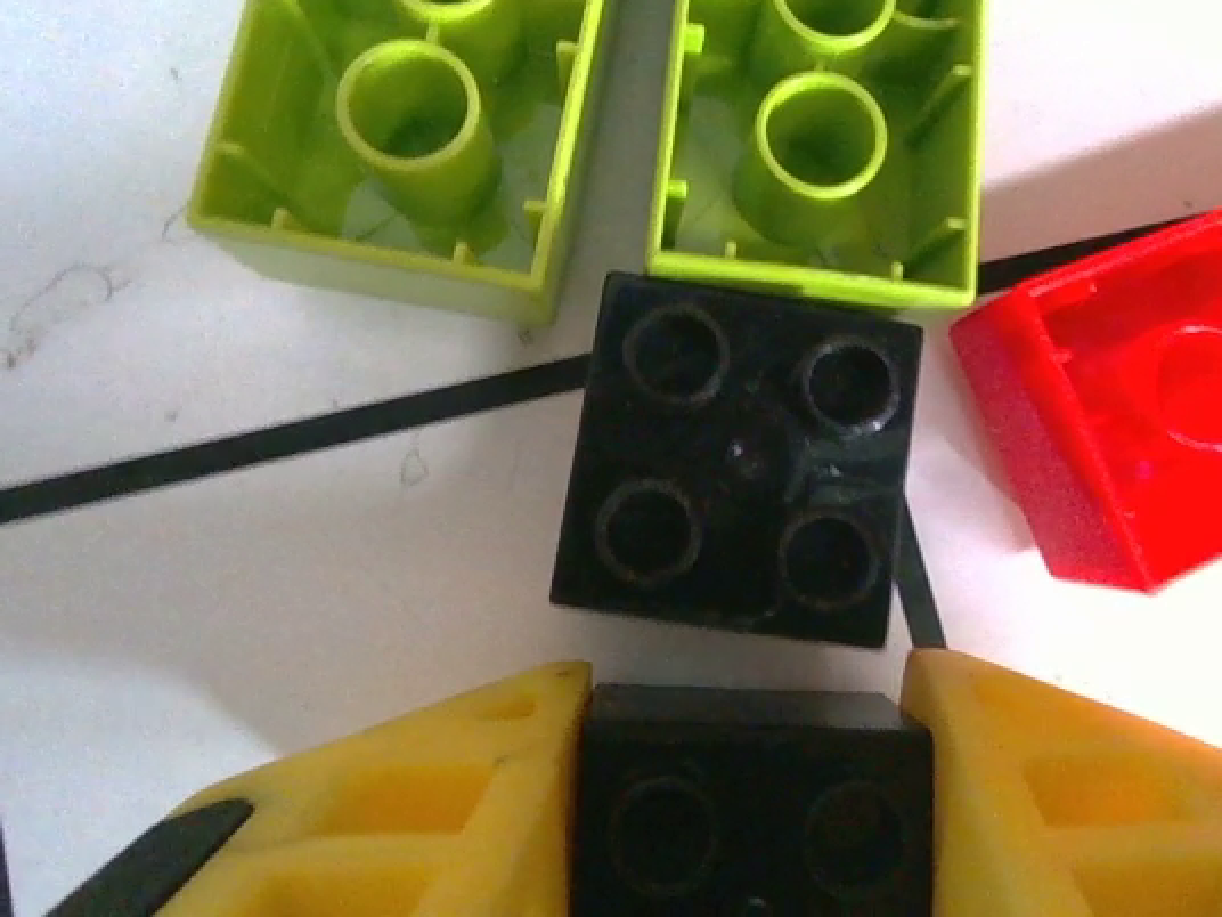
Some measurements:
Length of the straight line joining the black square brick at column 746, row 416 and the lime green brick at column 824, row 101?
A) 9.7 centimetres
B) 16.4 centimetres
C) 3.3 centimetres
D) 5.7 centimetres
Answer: C
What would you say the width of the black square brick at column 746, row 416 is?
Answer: 3.0 centimetres
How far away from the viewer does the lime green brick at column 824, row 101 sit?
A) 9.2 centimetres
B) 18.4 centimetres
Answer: A
